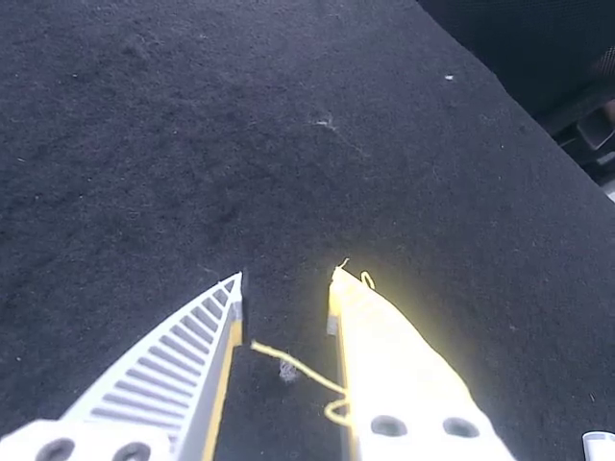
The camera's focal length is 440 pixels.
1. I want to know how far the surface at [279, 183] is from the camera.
Looks like 22.6cm.
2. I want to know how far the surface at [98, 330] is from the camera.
Looks like 16.1cm.
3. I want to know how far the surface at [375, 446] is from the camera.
Looks like 7.1cm.
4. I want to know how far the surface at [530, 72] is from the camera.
Looks like 57.3cm.
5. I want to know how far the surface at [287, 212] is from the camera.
Looks like 22.1cm.
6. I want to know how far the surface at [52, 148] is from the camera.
Looks like 18.2cm.
